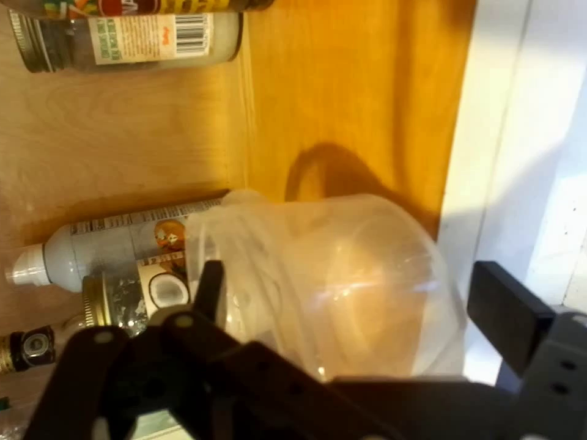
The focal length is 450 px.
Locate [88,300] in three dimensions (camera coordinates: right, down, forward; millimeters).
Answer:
(-138, 54, 293)

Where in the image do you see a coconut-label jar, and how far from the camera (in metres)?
[160, 288], 0.301 metres

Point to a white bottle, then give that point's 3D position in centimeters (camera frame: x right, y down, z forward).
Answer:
[84,257], at (-16.0, 2.9, 33.1)

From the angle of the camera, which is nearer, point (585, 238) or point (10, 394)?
point (10, 394)

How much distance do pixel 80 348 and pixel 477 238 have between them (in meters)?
0.14

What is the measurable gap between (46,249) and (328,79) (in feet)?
0.85

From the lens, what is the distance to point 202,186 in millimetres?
416

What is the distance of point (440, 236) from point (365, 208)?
0.091ft

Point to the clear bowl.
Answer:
(383, 299)

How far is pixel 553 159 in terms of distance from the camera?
0.17 meters

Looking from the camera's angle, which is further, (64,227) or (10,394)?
(10,394)

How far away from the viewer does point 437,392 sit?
0.09 metres

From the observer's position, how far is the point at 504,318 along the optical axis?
140 millimetres

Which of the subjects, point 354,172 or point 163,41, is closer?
point 354,172

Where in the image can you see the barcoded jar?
(151, 40)

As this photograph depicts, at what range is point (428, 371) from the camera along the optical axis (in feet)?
0.50

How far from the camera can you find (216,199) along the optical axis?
39.4 centimetres

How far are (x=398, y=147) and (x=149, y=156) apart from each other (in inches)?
10.56

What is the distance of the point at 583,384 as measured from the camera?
0.09 metres

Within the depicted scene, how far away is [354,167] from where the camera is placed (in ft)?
0.68

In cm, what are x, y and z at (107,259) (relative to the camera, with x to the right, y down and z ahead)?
(-14.2, 3.0, 33.3)
